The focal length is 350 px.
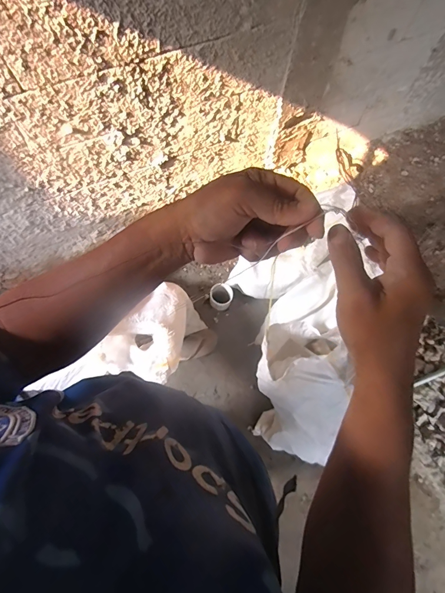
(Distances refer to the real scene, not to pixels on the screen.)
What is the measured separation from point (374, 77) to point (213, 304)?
1.027 m

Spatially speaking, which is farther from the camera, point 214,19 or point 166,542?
point 214,19

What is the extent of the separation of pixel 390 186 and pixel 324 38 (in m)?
0.808

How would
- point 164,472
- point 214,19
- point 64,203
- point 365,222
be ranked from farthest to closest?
point 64,203, point 214,19, point 365,222, point 164,472

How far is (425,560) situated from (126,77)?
6.008 ft

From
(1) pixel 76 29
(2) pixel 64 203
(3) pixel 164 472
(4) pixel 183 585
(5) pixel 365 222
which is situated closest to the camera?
(4) pixel 183 585

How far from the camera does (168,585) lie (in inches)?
7.10

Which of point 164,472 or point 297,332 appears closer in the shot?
point 164,472

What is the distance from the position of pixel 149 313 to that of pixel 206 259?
84.5 centimetres

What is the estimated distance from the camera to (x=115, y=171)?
47.15 inches

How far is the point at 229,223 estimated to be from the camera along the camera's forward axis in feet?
0.915

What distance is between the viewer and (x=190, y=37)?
0.859 m

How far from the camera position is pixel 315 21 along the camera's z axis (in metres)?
0.941

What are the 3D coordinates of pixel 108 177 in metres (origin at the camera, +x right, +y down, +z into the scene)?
(-0.398, -0.413, 1.206)

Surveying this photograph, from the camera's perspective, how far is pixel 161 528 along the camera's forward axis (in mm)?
208

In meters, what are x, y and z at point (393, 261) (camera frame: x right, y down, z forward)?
(0.132, -0.027, 0.268)

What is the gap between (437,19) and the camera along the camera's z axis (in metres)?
1.103

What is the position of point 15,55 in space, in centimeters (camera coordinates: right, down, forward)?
(-44.9, -52.3, 74.9)

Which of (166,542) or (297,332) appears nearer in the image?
(166,542)

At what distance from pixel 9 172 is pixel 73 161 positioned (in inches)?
7.18

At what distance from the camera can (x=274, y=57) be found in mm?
1000

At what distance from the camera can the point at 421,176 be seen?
64.46 inches

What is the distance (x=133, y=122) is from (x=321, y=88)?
66.2cm
